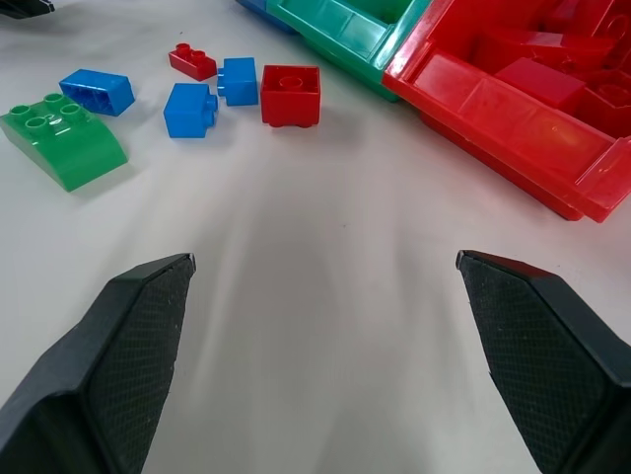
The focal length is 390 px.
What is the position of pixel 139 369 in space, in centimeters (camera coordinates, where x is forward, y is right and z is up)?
(6.9, -3.0, -2.4)

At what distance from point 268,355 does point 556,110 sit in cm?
16.1

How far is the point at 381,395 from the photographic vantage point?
0.425ft

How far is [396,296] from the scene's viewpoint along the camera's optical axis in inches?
6.12

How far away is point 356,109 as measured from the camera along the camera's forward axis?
0.252 meters

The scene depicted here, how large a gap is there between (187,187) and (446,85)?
0.471 feet

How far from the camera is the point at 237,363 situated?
0.449 feet

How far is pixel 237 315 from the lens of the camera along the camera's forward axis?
0.150 meters

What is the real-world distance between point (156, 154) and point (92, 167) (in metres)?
0.037

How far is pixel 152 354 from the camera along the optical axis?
0.074m

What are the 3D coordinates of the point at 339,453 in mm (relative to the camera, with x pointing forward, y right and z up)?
(118, 9, -66)

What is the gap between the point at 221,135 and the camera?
9.08 inches

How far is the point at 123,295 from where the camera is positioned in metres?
0.070

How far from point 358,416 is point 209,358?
0.180ft

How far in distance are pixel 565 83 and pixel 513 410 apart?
0.172m

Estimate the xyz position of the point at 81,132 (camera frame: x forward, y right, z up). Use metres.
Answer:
(0.185, -0.109, 0.049)

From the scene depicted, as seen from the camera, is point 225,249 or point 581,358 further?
point 225,249

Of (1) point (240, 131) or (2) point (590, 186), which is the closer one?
(2) point (590, 186)

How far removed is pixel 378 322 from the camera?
148 mm

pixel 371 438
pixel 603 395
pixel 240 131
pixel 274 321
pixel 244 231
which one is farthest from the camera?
pixel 240 131

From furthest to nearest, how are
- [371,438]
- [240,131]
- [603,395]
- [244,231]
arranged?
[240,131]
[244,231]
[371,438]
[603,395]

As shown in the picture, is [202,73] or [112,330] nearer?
[112,330]

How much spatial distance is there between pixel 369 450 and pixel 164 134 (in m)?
0.198
